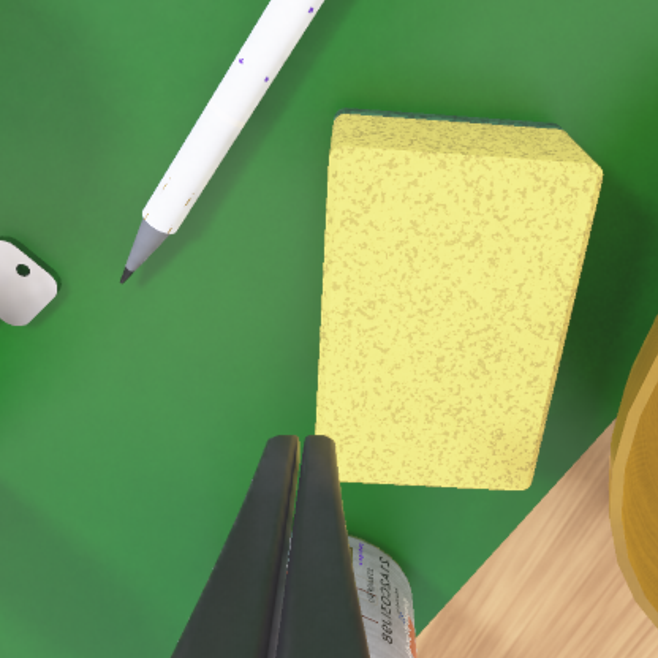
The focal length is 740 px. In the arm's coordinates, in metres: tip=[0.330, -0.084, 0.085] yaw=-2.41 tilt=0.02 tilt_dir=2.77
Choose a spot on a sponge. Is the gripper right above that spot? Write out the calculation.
Sponge: at (446, 293)
Where the gripper would land: (325, 232)
Error right in the image ≈ 0.030 m
Error up in the image ≈ 0.000 m
Image right, in the arm's axes = (cos(yaw), sin(yaw)) = (cos(-2.41), sin(-2.41)) = (-0.744, -0.668)
Image up, in the arm's axes = (-sin(yaw), cos(yaw)) = (0.668, -0.744)
Move = error right · image right + error up · image up = 0.030 · (-0.744, -0.668) + 0.000 · (0.668, -0.744) = (-0.022, -0.020) m
Goal = tip + move = (0.330, -0.084) + (-0.022, -0.020) = (0.308, -0.104) m
Distance to move = √((-0.022)² + (-0.020)²) = 0.030 m
Lined up (within 0.02 m)? 0.030 ≥ 0.02, so no
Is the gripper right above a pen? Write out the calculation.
Pen: at (238, 97)
Where the gripper would land: (325, 232)
Error right in the image ≈ -0.020 m
Error up in the image ≈ 0.039 m
Image right, in the arm's axes = (cos(yaw), sin(yaw)) = (cos(-2.41), sin(-2.41)) = (-0.744, -0.668)
Image up, in the arm's axes = (-sin(yaw), cos(yaw)) = (0.668, -0.744)
Move = error right · image right + error up · image up = -0.020 · (-0.744, -0.668) + 0.039 · (0.668, -0.744) = (0.041, -0.016) m
Goal = tip + move = (0.330, -0.084) + (0.041, -0.016) = (0.371, -0.100) m
Distance to move = √(0.041² + (-0.016)²) = 0.044 m
Lined up (within 0.02 m)? 0.044 ≥ 0.02, so no
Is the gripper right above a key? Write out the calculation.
Key: at (2, 291)
Where the gripper would land: (325, 232)
Error right in the image ≈ -0.094 m
Error up in the image ≈ -0.018 m
Image right, in the arm's axes = (cos(yaw), sin(yaw)) = (cos(-2.41), sin(-2.41)) = (-0.744, -0.668)
Image up, in the arm's axes = (-sin(yaw), cos(yaw)) = (0.668, -0.744)
Move = error right · image right + error up · image up = -0.094 · (-0.744, -0.668) + (-0.018) · (0.668, -0.744) = (0.058, 0.076) m
Goal = tip + move = (0.330, -0.084) + (0.058, 0.076) = (0.388, -0.008) m
Distance to move = √(0.058² + 0.076²) = 0.096 m
Lined up (within 0.02 m)? 0.096 ≥ 0.02, so no
